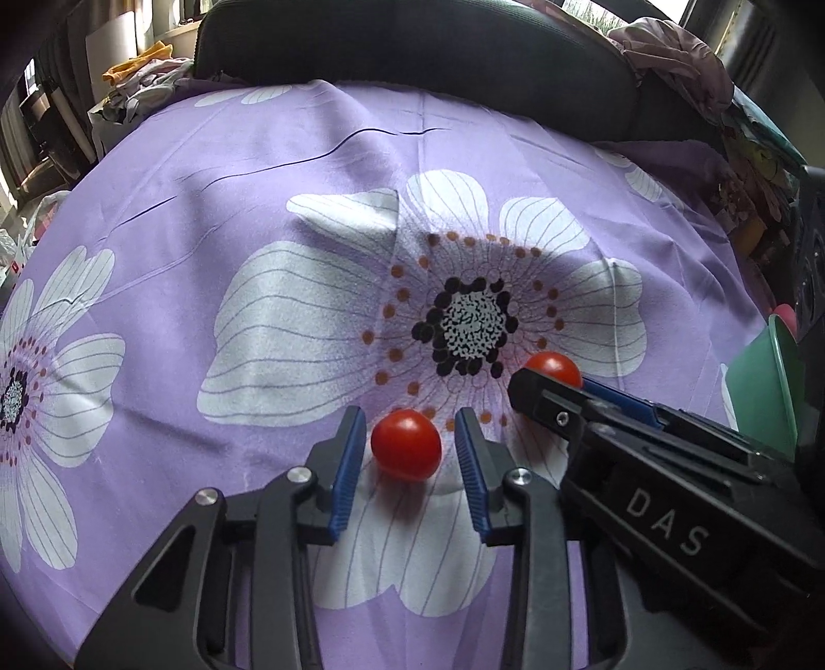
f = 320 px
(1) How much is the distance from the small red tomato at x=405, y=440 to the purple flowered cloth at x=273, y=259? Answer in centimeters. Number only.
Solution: 8.9
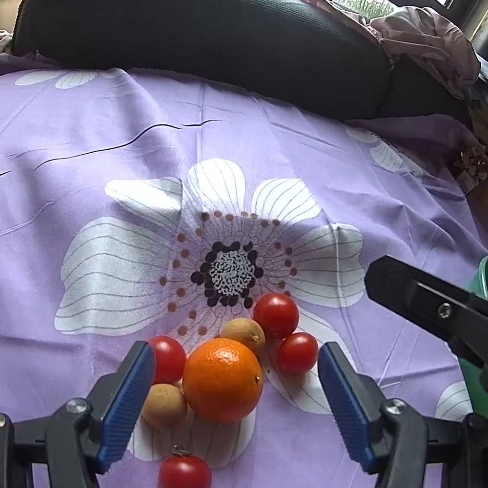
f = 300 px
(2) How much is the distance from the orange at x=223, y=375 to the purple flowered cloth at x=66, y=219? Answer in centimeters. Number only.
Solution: 14.5
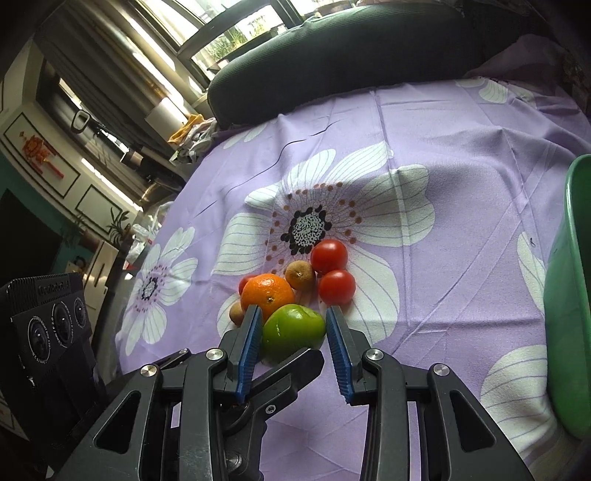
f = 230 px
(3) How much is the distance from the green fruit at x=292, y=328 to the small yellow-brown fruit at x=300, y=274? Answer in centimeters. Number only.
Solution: 6.9
